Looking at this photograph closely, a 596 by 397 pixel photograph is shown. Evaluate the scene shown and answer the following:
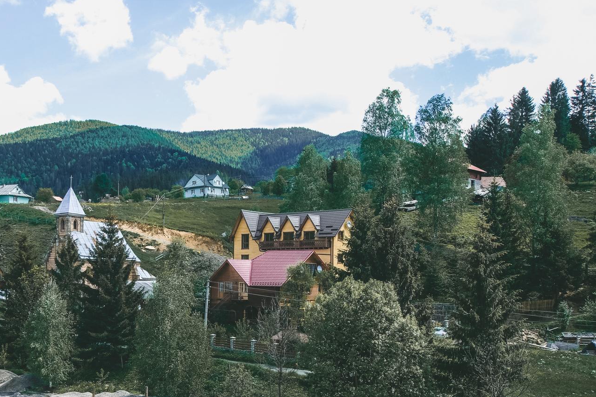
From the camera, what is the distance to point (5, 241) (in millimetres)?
72049

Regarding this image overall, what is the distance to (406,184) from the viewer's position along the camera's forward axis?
6332 cm

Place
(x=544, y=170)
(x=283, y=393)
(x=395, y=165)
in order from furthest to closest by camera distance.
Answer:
(x=395, y=165) > (x=544, y=170) > (x=283, y=393)

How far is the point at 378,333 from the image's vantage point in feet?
87.2

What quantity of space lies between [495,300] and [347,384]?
793 centimetres

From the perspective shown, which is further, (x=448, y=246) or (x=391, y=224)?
(x=448, y=246)

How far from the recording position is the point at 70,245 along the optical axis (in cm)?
4884

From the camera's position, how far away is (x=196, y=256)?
218 feet

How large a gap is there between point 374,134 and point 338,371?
43.7 meters

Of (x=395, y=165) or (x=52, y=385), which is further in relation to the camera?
(x=395, y=165)

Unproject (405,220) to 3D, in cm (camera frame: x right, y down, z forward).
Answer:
(708, 148, 3666)

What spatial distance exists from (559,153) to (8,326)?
5076 centimetres

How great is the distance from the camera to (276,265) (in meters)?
48.9

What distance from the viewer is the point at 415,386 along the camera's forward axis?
25643 millimetres

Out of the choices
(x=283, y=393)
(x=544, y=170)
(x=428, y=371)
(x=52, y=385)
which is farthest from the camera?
(x=544, y=170)

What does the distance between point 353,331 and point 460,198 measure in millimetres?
34257

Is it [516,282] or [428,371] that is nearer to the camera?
[428,371]

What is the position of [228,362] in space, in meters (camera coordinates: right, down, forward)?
(-4.81, 11.30, 38.28)

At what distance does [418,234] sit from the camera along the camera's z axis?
63224mm

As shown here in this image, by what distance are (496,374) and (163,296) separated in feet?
67.4

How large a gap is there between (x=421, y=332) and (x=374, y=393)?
4.27 m

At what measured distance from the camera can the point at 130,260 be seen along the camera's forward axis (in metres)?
59.5

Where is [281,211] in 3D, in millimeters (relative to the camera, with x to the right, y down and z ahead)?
(-2374, 1850, 78312)
